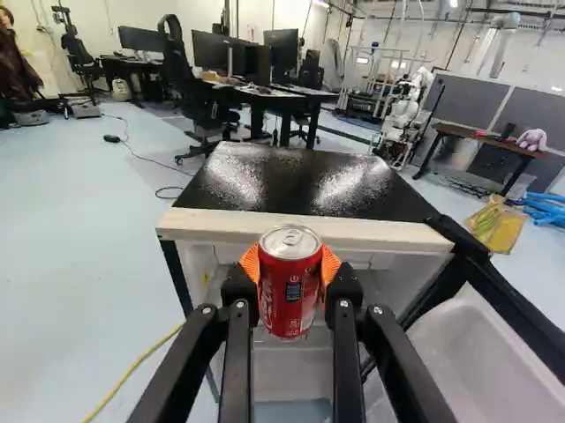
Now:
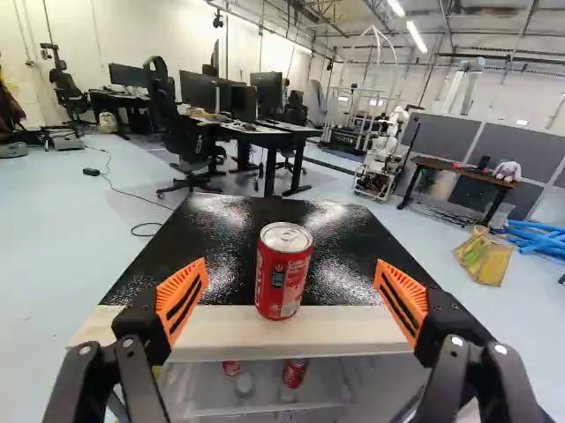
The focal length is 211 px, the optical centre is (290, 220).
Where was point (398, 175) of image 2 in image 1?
[416, 144]
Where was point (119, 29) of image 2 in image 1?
out of view
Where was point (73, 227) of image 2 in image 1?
[103, 189]
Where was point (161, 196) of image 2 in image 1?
[179, 162]
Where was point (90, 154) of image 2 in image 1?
[108, 122]
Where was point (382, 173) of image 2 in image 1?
[400, 140]
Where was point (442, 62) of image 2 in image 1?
[475, 18]
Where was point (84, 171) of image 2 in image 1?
[105, 138]
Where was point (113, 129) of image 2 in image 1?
[127, 97]
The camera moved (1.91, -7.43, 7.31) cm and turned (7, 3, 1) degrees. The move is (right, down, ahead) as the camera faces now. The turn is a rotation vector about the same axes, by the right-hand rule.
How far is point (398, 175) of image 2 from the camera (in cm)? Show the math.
In image 1: (416, 144)
Lens distortion: small
With the camera's turn undone = (416, 144) rotated by (-7, -3, -1) degrees = (396, 172)
Shift in y = 172 - 175 = -3 px, too small to triangulate
Depth by eye: about 306.1 cm
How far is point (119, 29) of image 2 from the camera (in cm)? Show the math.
In image 1: out of view, so can't triangulate
Depth by eye: about 400.5 cm
